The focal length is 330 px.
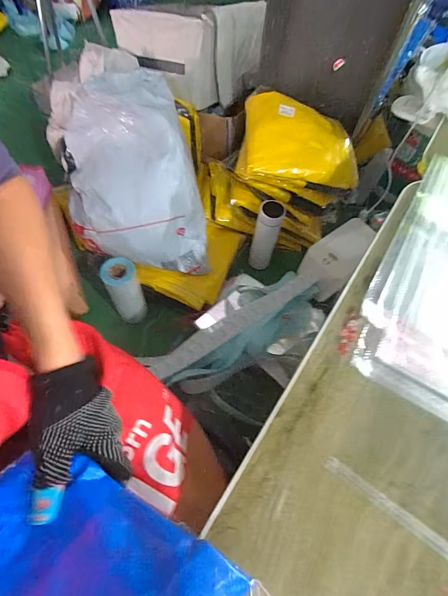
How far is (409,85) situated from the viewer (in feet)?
3.42

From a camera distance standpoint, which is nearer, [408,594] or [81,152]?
[408,594]

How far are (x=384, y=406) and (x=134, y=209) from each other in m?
0.64

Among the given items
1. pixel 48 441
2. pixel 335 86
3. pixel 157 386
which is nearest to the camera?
pixel 48 441

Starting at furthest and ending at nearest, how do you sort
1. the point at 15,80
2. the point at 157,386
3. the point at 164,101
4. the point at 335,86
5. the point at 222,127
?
1. the point at 15,80
2. the point at 222,127
3. the point at 335,86
4. the point at 164,101
5. the point at 157,386

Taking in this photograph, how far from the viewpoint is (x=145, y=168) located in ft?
2.47

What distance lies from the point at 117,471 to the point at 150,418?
0.09 meters

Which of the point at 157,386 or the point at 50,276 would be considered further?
the point at 157,386

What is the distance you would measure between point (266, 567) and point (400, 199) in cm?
54.2

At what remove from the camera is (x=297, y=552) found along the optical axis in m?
0.30

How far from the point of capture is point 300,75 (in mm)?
970

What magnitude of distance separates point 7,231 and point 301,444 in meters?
0.36

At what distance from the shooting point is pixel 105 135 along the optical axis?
0.77m

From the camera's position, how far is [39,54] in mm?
1324

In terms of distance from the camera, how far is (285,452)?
0.34 m

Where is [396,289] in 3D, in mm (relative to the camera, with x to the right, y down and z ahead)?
(233, -12, 444)

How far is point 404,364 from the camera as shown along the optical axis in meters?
0.40

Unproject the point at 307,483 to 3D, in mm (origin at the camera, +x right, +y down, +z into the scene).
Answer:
(85, 190, 331)

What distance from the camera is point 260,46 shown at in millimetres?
939

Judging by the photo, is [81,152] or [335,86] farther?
[335,86]

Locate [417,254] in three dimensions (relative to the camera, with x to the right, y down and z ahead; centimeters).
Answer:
(27.7, -6.2, 47.1)

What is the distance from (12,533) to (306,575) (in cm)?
25.3

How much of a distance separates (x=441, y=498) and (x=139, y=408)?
0.34 meters
